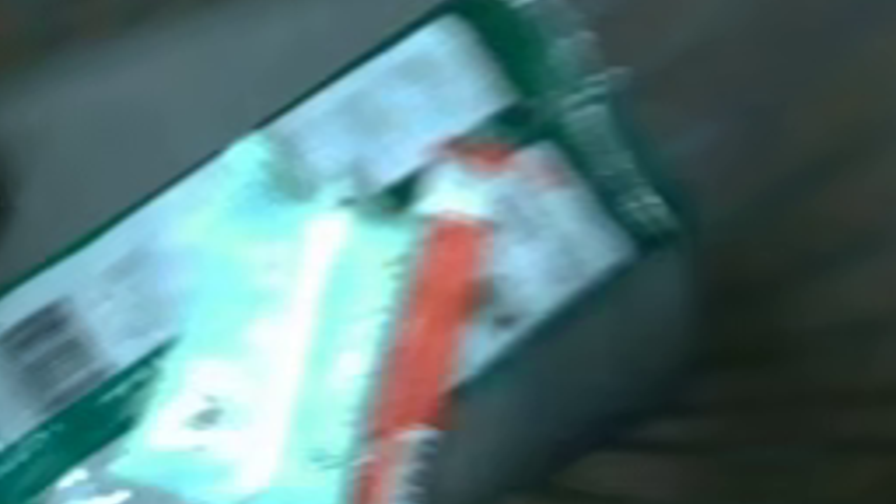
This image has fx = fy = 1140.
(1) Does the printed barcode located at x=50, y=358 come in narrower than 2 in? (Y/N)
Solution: Y
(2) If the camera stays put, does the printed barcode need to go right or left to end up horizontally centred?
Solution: right
